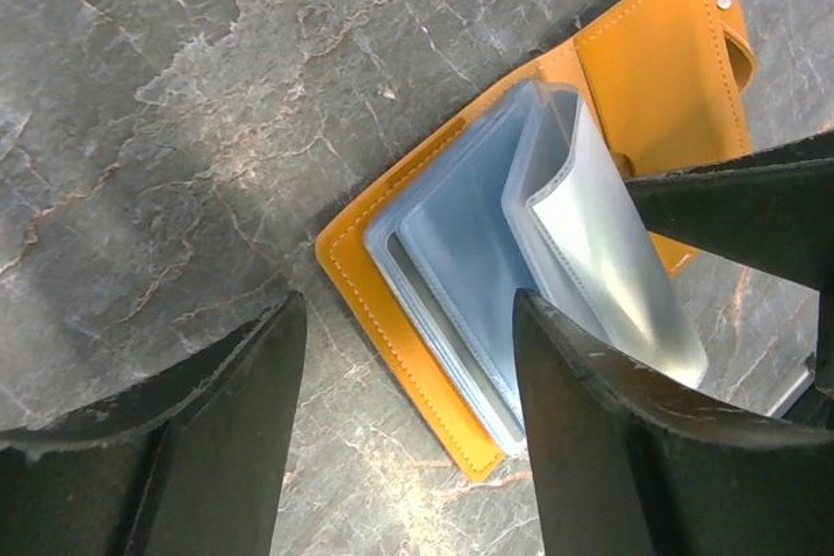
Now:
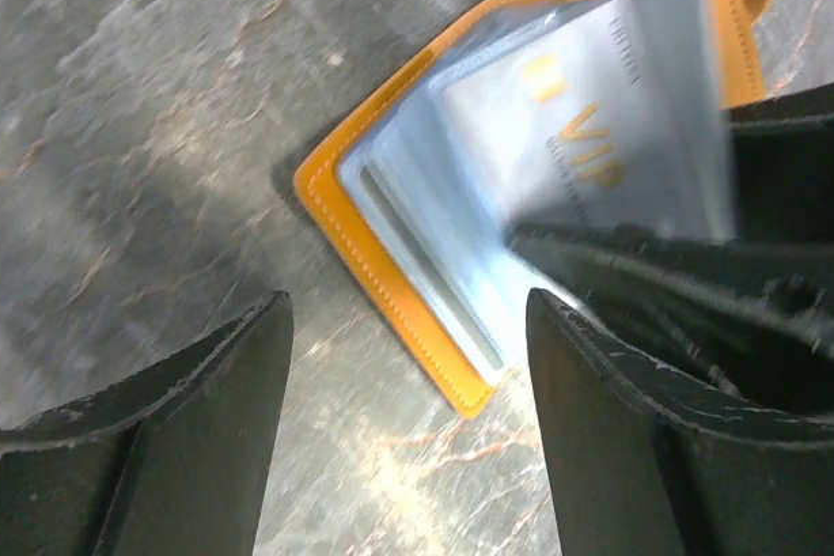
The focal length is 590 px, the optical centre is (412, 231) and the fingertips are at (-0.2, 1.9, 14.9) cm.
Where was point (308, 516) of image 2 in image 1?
[337, 533]
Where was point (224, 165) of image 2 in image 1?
[281, 191]
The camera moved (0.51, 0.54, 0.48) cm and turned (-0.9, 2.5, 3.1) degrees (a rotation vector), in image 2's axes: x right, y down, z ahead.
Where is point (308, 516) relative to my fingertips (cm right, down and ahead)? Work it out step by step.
Match in image 1: (337, 533)
Lens distortion: small
Without the rotation = (337, 533) rotated by (0.9, -2.5, -3.1) degrees = (328, 527)
Shift in x = 328 - 308 = 20 px
Pixels from centre = 328 - 412 = -84 px
Depth = (focal length · move right - pixels from centre · move ahead) / shift = (590 · 0.51 - (-84) · 0.48) / 20 = (300.9 - (-40.32)) / 20 = 341.22 / 20 = 17.1 cm
Right of the camera = (x - centre x) · depth / focal length = (308 - 412) · 17.1 / 590 = -3.0 cm
Down from the camera = (y - centre y) · depth / focal length = (516 - 231) · 17.1 / 590 = 8.3 cm
From the fingertips = (right, down, depth) - fingertips = (-3.0, 8.3, 17.1) - (-0.2, 1.9, 14.9) = (-2.8, 6.4, 2.2) cm
Between the fingers? no
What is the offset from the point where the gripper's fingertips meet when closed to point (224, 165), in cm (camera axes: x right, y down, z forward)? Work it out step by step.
Match in image 1: (281, 191)
Lens distortion: small
Without the rotation = (281, 191) rotated by (0.9, -2.5, -3.1) degrees = (251, 189)
Shift in x = 251 - 224 = 27 px
Pixels from centre = 251 - 412 = -161 px
Depth = (focal length · move right - pixels from centre · move ahead) / shift = (590 · 0.51 - (-161) · 0.48) / 27 = (300.9 - (-77.28)) / 27 = 378.18 / 27 = 14.0 cm
Right of the camera = (x - centre x) · depth / focal length = (224 - 412) · 14.0 / 590 = -4.5 cm
Down from the camera = (y - centre y) · depth / focal length = (165 - 231) · 14.0 / 590 = -1.6 cm
From the fingertips = (right, down, depth) - fingertips = (-4.5, -1.6, 14.0) - (-0.2, 1.9, 14.9) = (-4.3, -3.5, -0.9) cm
Between the fingers? no
